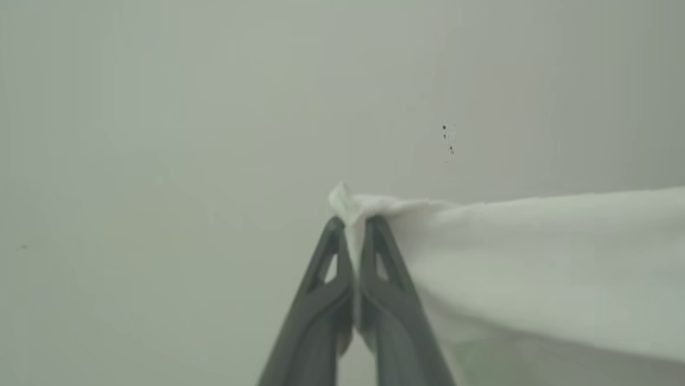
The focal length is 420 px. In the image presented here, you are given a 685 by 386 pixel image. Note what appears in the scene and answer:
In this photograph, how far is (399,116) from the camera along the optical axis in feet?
1.608

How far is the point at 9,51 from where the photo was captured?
47.9 centimetres

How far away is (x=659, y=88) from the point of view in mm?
476

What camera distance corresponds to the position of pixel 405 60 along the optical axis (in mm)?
493

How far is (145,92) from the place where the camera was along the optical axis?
0.504 metres

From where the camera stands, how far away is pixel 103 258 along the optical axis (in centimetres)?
49.3

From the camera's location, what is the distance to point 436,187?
48.5 centimetres

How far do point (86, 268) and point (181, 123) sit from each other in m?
0.198

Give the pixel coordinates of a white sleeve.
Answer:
(598,280)

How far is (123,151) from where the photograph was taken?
501mm

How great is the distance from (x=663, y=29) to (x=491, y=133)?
254mm

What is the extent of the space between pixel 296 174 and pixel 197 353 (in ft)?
0.763

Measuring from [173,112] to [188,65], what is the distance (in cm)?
5.9

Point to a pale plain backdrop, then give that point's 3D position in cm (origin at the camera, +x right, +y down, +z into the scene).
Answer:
[81,72], at (-30.8, -14.2, 50.7)

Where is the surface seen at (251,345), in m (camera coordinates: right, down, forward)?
(-0.104, 0.174, 0.482)

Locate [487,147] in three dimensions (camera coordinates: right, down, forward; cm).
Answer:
(16.9, -5.4, 48.4)
